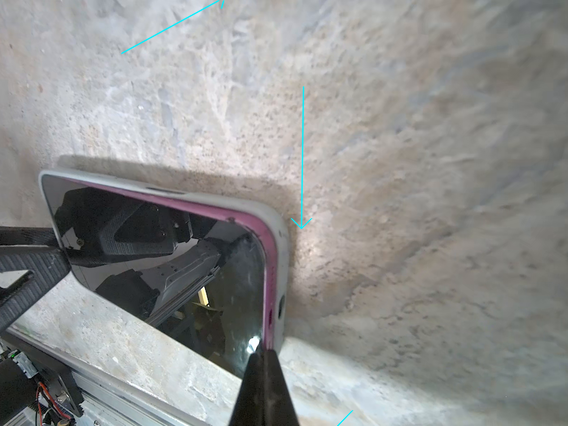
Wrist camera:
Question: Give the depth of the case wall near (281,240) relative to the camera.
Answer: 3.3 inches.

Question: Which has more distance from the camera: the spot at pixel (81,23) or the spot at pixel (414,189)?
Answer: The spot at pixel (81,23).

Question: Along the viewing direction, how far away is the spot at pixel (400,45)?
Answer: 2.5 inches.

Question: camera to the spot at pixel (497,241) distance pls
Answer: 2.7 inches.

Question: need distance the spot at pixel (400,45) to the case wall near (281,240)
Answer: 2.3 inches.

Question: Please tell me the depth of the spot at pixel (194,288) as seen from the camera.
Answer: 3.9 inches.

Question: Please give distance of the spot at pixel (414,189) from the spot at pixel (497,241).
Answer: 0.9 inches.

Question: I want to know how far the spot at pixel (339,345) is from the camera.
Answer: 3.7 inches.

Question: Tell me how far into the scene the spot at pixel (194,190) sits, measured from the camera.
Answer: 3.9 inches.

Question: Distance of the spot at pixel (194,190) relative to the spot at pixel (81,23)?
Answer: 3.1 inches.

